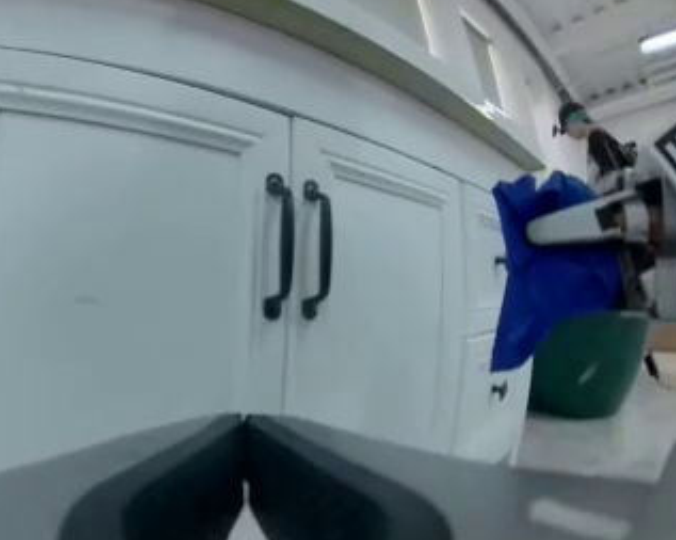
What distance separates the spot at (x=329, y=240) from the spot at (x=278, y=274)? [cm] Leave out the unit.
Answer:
5.4
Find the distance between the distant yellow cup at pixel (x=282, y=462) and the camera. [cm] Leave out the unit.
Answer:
Not in the image.
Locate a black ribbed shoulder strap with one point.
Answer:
Not visible.
